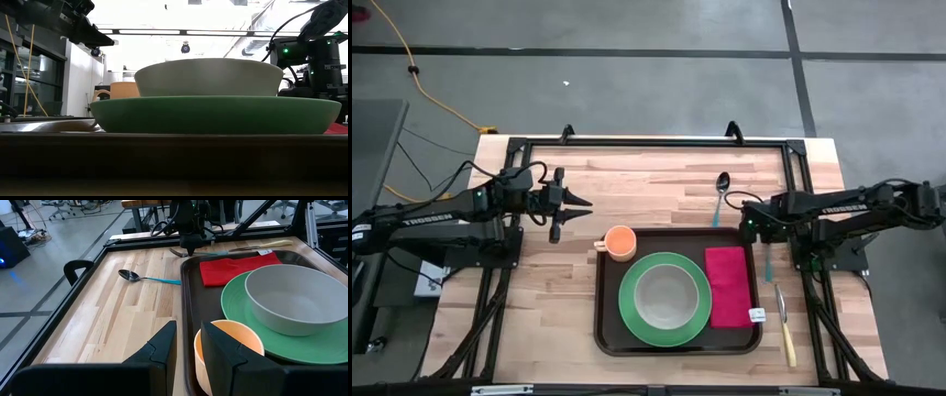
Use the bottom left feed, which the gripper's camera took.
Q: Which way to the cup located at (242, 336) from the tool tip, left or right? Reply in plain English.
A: The lateral correction needed for the cup located at (242, 336) is to the right.
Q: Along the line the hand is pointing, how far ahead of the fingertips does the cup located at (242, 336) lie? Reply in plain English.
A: Depth-wise, along the approach, the cup located at (242, 336) lies in front of the fingers by 12.4 centimeters.
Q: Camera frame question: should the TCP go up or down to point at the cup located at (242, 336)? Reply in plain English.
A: To aim directly at the cup located at (242, 336), the end effector must shift, in its own camera frame, down.
